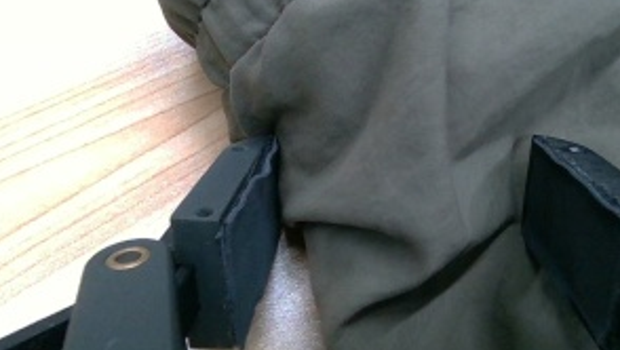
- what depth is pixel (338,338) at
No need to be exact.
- 86 mm
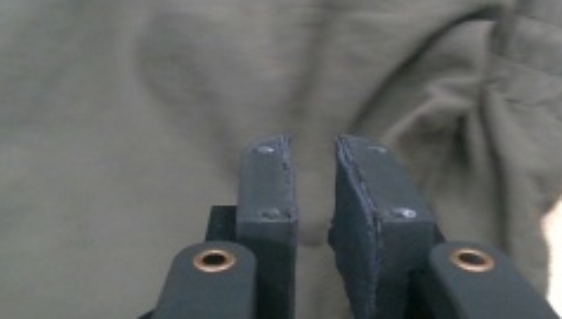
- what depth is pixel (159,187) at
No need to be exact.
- 179 mm
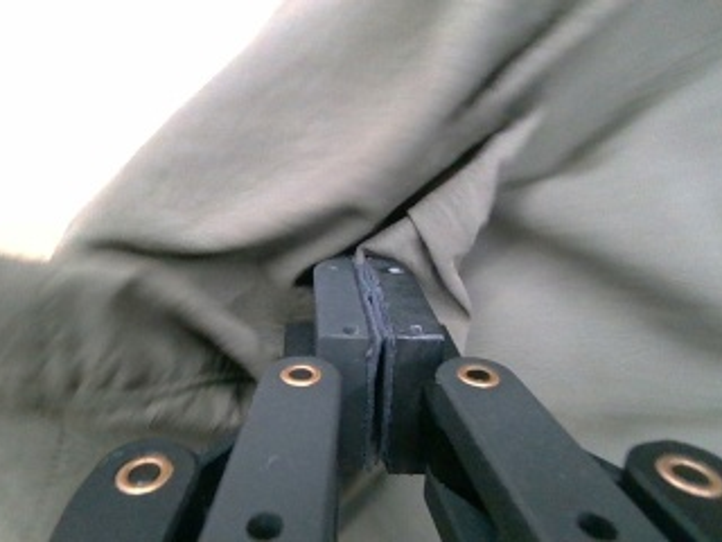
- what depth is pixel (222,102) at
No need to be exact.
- 130 mm
